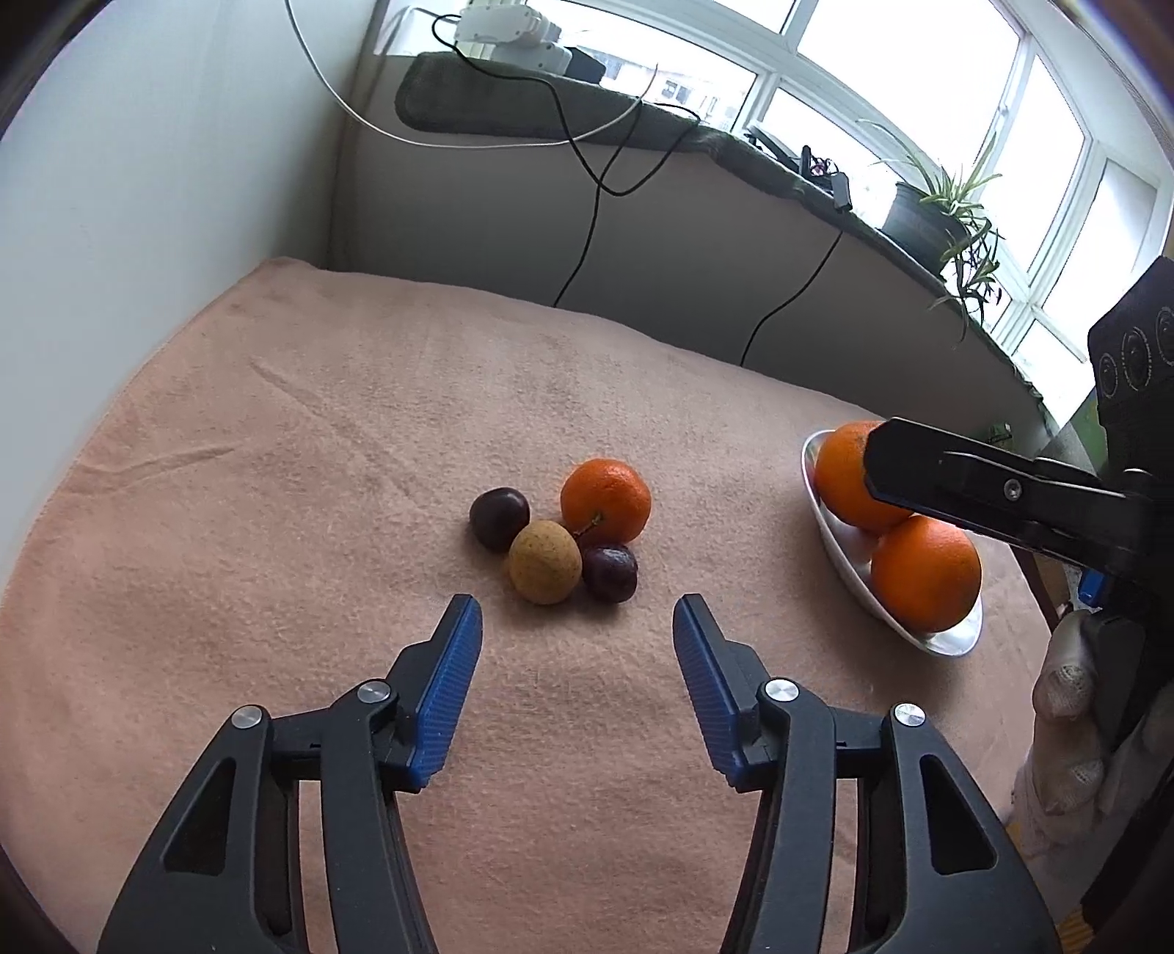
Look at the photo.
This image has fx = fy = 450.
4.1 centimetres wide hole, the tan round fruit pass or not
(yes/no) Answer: Yes
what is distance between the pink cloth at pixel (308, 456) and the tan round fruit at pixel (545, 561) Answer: 11.3 centimetres
